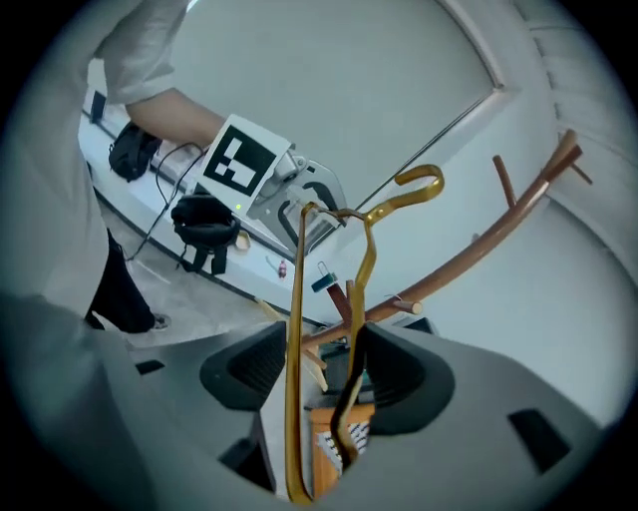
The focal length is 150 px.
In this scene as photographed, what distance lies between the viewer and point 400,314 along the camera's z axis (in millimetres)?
1335

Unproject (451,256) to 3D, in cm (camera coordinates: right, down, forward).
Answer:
(102.4, 4.1, 98.1)

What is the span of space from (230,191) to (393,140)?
37.74 inches

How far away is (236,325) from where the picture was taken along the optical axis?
1023 mm

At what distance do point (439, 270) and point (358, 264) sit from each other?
29.67 inches

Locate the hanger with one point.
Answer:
(367, 261)

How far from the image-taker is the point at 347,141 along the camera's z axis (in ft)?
2.376

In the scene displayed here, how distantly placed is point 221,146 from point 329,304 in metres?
1.313

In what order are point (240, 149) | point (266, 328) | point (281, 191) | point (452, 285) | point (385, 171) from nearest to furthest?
point (266, 328), point (240, 149), point (281, 191), point (385, 171), point (452, 285)

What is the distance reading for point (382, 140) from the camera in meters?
0.714

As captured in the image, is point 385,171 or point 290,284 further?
point 290,284

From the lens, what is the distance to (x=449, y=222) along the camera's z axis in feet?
2.584

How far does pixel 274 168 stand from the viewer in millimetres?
155

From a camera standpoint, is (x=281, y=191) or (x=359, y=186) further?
(x=359, y=186)

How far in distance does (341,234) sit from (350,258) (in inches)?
7.21

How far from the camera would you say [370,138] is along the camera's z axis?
0.710 m

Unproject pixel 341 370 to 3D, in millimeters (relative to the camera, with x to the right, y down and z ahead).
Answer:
(176, 1067, 1143)

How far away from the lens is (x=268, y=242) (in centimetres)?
123.0
